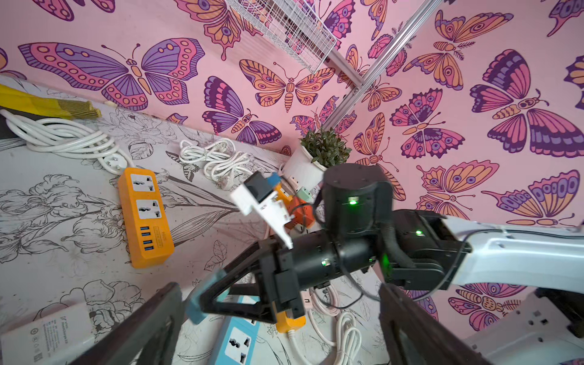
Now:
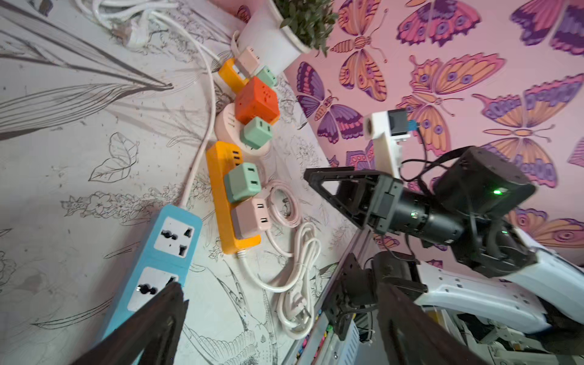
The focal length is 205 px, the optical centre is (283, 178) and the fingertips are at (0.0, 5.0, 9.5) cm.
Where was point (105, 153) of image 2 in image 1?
[211, 253]
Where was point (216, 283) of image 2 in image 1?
[273, 356]
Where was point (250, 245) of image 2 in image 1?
[297, 325]
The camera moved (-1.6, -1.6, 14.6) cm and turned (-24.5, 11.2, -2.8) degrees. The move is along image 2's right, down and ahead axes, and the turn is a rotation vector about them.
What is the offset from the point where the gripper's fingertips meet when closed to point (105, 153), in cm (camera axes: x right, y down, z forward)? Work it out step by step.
Match in image 1: (211, 253)
Lens distortion: small
With the camera's turn undone = (211, 253) rotated by (24.5, -11.2, 2.8) degrees = (166, 160)
Disparity in x = 166 - 105 = 61 px
Pixels from centre = 166 - 283 = -117 px
Depth = (focal length × move right - pixels from centre × move ahead) / disparity = (205 × (-1.6) - (-117) × 14.6) / 61 = (-328 - (-1708.2)) / 61 = 1380.2 / 61 = 22.6 cm
Right of the camera ≈ -19.6 cm
Down from the camera ≈ -2.5 cm
Offset = (right, down, depth) - fingertips = (-19.6, -2.5, 22.6) - (0.0, 5.0, 9.5) = (-19.6, -7.5, 13.1) cm
Between the fingers? no
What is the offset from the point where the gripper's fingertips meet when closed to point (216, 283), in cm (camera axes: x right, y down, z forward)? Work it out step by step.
Match in image 1: (273, 356)
Lens distortion: small, but non-square pixels can throw off triangulation
Depth by eye ≈ 26.1 cm
Right of the camera ≈ -8.5 cm
Down from the camera ≈ 12.5 cm
Offset = (right, down, depth) - fingertips = (-8.5, 12.5, 26.1) - (0.0, 5.0, 9.5) = (-8.5, 7.5, 16.6) cm
Between the fingers? no
